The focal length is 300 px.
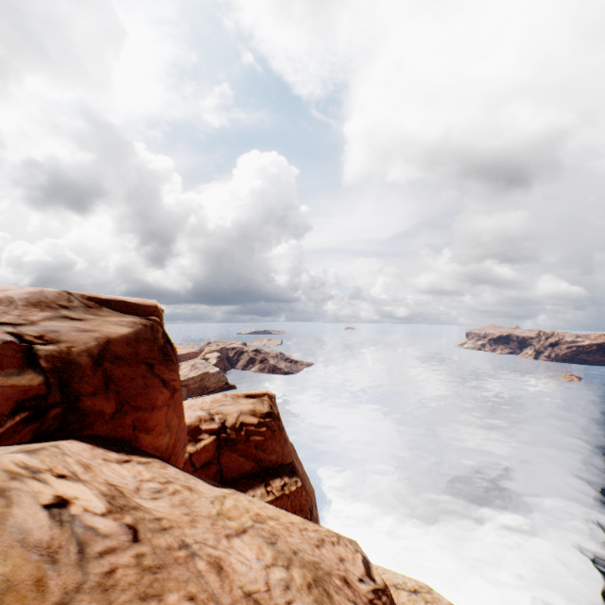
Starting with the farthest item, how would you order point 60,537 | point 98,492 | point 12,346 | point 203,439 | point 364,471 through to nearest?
point 364,471, point 203,439, point 12,346, point 98,492, point 60,537

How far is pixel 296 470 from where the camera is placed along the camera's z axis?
25.7m

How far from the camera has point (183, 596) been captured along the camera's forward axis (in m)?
3.89

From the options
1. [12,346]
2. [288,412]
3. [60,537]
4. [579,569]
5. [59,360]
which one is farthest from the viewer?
[288,412]

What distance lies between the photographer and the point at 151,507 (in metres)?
5.27

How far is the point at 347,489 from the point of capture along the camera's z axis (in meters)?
46.6

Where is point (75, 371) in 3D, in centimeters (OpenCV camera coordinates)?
(-552, 166, 735)

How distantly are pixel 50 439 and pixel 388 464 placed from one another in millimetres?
57990

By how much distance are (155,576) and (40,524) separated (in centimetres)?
156

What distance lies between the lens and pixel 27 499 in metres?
3.79

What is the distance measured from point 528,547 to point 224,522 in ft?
156

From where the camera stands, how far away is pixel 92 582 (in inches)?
132

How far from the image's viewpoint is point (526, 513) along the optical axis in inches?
1619

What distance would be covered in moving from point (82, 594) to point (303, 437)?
220 feet

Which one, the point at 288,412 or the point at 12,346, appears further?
the point at 288,412

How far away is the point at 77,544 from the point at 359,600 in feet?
17.4

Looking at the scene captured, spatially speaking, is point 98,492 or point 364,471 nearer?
point 98,492

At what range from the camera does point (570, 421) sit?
7462 centimetres

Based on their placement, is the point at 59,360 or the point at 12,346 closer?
the point at 12,346

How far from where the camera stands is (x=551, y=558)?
111 ft

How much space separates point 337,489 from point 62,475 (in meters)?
50.1

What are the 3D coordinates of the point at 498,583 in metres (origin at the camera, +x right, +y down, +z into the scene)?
(19.92, 28.56, 30.72)

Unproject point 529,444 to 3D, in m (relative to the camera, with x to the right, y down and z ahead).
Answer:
(46.39, 29.03, 61.72)
